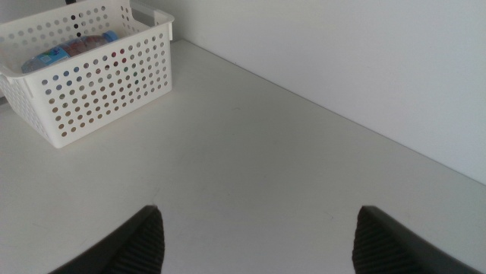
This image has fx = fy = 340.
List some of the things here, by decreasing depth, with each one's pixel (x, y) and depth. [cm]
- plastic bottle: [74, 47]; 62.3 cm
- white plastic basket: [68, 100]; 51.6 cm

